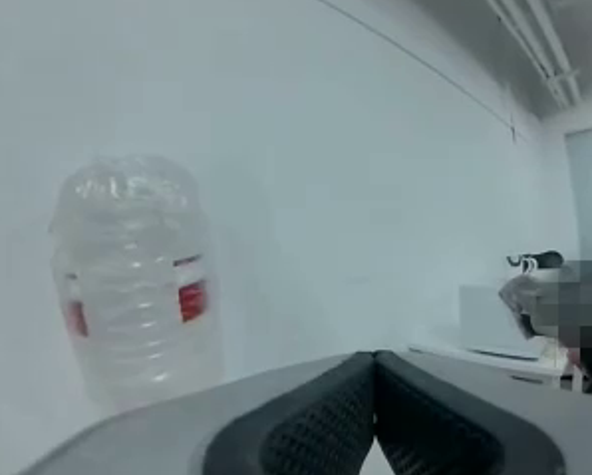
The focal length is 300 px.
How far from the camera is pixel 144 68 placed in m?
0.700

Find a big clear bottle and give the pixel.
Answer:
[138, 279]

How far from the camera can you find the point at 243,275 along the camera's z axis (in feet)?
2.746

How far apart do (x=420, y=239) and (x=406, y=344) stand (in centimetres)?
45.5

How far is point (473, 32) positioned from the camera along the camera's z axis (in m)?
1.658

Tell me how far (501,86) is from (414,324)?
2.086m

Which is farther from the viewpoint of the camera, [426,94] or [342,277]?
[426,94]

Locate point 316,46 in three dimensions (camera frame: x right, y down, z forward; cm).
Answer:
(4.9, -69.3, 97.1)

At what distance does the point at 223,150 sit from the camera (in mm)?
815

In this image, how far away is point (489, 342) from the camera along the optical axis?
34.20 inches

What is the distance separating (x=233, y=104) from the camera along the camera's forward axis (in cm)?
82.7

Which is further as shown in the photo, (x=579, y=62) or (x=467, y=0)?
(x=579, y=62)

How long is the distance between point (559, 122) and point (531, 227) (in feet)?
4.905

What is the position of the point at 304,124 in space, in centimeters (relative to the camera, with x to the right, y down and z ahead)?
(2.0, -37.1, 94.7)

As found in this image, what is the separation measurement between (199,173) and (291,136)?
0.312 metres

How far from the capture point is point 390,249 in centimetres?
112.5

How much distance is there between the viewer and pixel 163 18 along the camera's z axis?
712mm

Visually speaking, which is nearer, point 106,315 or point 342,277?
point 106,315
